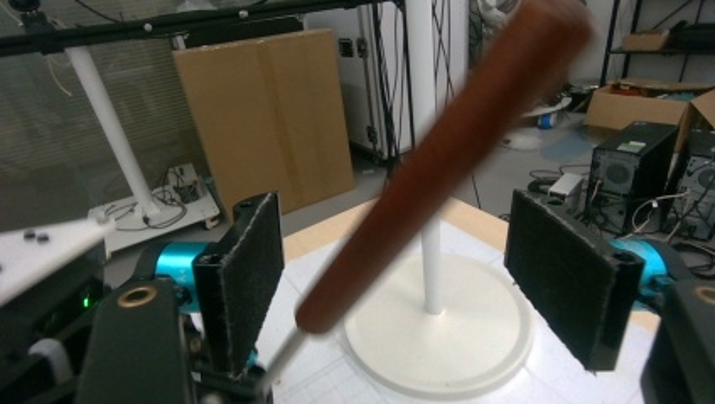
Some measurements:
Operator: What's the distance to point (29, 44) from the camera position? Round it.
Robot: 78 centimetres
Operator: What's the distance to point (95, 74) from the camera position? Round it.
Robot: 149 centimetres
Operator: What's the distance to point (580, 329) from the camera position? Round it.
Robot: 8 centimetres
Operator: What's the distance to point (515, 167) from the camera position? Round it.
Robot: 224 centimetres
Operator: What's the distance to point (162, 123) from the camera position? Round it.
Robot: 219 centimetres
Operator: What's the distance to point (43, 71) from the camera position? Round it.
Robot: 186 centimetres
